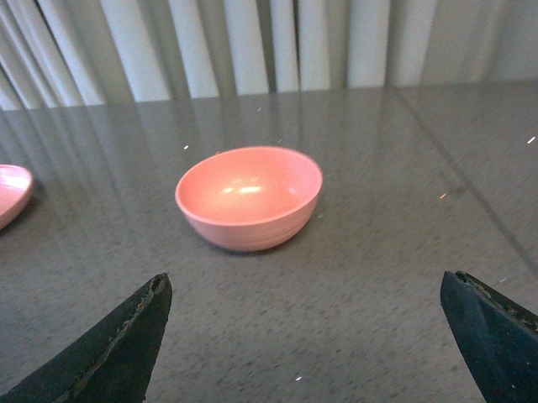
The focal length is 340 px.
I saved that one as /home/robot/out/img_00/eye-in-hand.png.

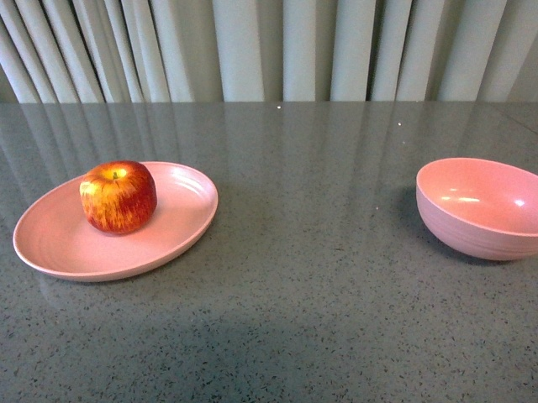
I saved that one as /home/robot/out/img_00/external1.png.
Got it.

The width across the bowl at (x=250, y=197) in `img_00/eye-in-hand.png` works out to 0.125 m.
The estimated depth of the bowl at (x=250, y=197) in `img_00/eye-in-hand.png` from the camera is 0.380 m.
